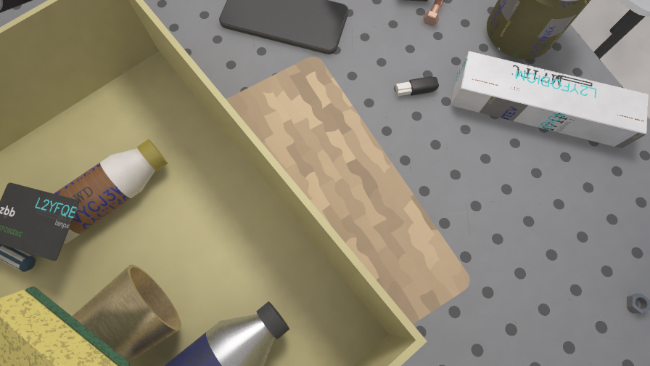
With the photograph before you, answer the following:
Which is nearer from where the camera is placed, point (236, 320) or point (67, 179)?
point (236, 320)

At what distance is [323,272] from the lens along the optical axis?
1.337 ft

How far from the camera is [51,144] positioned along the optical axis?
445 mm

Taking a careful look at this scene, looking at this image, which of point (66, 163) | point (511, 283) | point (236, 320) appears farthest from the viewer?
point (66, 163)

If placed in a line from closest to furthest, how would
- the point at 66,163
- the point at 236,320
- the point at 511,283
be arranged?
1. the point at 236,320
2. the point at 511,283
3. the point at 66,163

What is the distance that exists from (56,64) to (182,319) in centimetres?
27.1

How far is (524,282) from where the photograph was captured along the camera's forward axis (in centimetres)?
41.0

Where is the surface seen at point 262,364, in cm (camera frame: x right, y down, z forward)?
(-5.2, 15.0, 35.0)

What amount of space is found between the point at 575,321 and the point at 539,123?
200 mm

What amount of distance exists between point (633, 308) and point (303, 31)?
1.430ft

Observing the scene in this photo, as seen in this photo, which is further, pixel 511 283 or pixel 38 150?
pixel 38 150

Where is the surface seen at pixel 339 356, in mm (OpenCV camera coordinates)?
(13, 157, 385)

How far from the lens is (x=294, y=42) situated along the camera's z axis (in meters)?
0.48

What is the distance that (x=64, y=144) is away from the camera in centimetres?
44.5

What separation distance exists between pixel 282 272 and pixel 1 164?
0.31m

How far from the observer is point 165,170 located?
43.8 cm

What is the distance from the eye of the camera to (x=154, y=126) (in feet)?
1.48

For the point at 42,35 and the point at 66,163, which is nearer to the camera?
the point at 42,35

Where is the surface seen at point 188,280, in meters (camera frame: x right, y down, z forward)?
(-0.130, 0.093, 0.404)

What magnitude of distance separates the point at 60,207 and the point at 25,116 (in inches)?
5.00

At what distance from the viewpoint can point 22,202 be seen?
384 mm

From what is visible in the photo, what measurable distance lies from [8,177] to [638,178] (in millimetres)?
650

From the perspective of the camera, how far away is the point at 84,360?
10.62 inches
